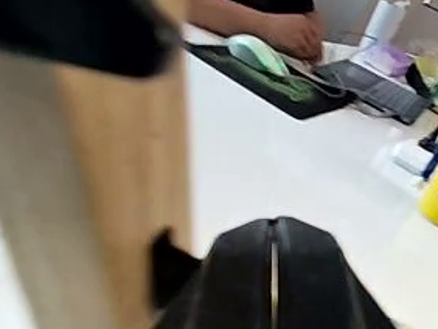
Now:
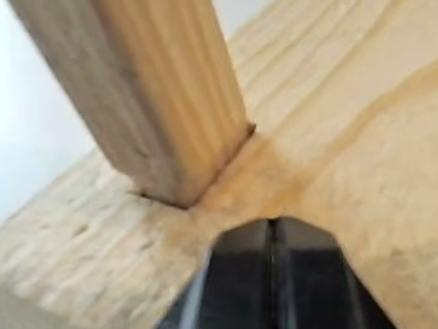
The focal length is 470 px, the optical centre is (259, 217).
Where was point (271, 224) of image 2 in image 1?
on the gripper
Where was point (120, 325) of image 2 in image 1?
out of view
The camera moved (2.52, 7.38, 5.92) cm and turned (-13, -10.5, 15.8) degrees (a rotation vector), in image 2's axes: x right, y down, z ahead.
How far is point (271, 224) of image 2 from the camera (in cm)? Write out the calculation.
Match in image 1: it moves with the camera, so can't triangulate
Estimated depth ≈ 9.1 cm
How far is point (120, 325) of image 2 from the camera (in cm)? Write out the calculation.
Match in image 1: out of view, so can't triangulate
Estimated depth ≈ 8.7 cm
